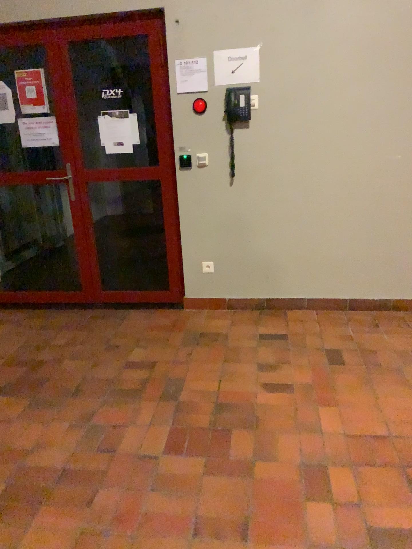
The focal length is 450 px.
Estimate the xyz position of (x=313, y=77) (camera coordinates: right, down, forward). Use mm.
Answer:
(702, -1242, 2947)

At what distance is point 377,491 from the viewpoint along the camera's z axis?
1757 mm

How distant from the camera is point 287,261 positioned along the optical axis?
337cm

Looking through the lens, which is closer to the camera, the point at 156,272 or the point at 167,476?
the point at 167,476

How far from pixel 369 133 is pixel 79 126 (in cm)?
207

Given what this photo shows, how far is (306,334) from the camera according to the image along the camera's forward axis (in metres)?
3.05

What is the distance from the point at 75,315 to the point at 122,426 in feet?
5.21

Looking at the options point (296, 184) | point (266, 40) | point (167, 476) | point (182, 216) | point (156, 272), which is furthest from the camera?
point (156, 272)

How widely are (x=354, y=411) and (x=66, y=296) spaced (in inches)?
101

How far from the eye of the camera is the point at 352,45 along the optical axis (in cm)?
286

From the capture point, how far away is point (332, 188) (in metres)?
3.15

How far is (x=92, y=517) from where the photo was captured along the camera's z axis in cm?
171

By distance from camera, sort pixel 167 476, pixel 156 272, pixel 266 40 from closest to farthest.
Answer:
pixel 167 476
pixel 266 40
pixel 156 272

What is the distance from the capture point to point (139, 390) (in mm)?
2518

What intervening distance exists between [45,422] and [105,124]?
2119 mm

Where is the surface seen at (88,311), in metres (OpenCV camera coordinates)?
(-0.95, 0.35, 3.69)

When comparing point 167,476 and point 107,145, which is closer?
point 167,476

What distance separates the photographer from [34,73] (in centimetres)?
330

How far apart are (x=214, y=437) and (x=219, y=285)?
156 cm

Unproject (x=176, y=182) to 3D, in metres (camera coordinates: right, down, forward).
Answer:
(-0.21, -0.63, 3.30)

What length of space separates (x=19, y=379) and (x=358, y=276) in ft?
7.85

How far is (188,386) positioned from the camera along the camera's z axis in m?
2.53

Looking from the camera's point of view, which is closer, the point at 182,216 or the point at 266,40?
the point at 266,40
